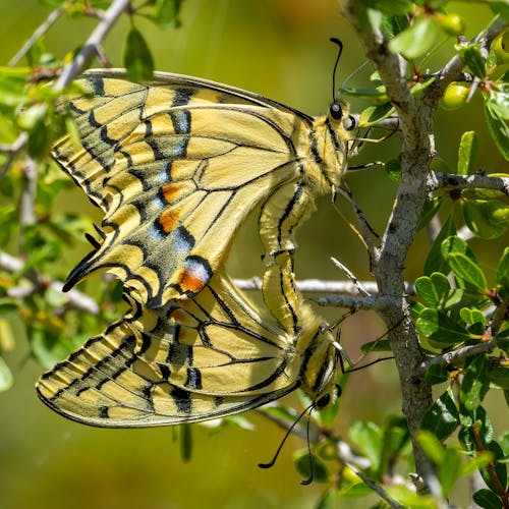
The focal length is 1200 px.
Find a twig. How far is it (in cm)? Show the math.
Position in the image: (323, 286)
Edges: (233, 282), (414, 290)
Apparent span = sqrt((414 - 233)^2 + (290 - 282)^2) = 181 px
True span ≈ 2.9 cm
Depth = focal length * true span / apparent span = 1200 * 2.9 / 181 = 19.2 cm
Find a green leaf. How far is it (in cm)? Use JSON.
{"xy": [436, 249], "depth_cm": 16.5}
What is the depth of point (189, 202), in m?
0.189
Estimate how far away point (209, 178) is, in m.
0.191
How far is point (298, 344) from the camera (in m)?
0.181
